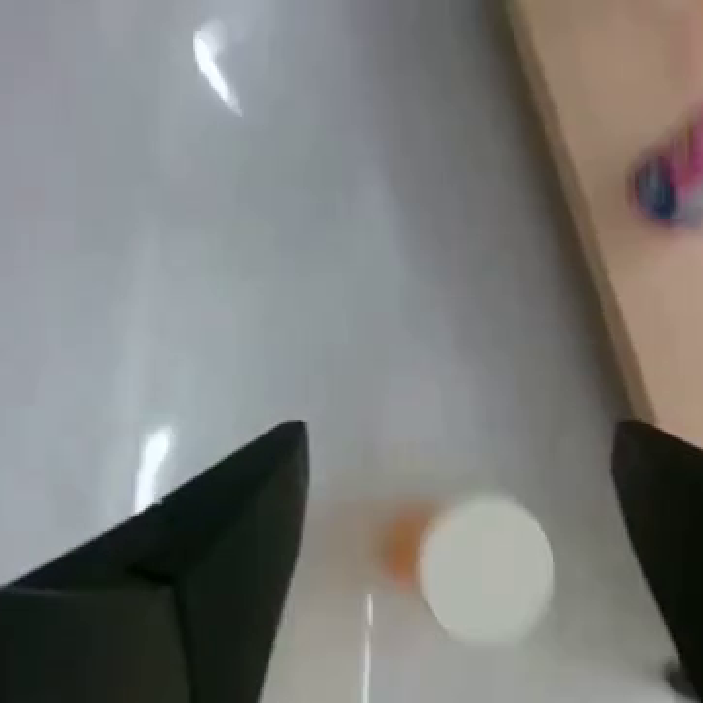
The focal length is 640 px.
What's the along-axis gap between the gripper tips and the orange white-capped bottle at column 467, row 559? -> 69 mm
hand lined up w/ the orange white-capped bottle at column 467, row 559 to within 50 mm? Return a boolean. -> False
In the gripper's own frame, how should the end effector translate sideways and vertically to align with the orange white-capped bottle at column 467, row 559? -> Right 6 mm, then down 77 mm
